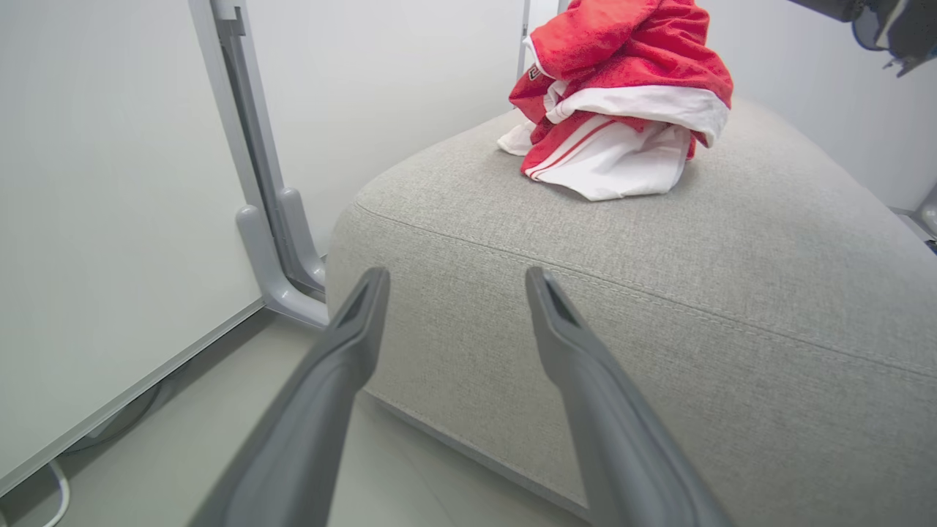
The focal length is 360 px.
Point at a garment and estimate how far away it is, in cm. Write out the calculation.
Pixel: (623, 90)
Edge pixels: (510, 100), (730, 100)
Apparent size = 730 - 510 = 220 px
True size: about 18.8 cm
Distance = focal length * true size / apparent size = 360 * 18.8 / 220 = 30.8 cm
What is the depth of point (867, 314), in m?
0.202
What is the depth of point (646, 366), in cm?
23.1
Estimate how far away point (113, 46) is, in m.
0.351
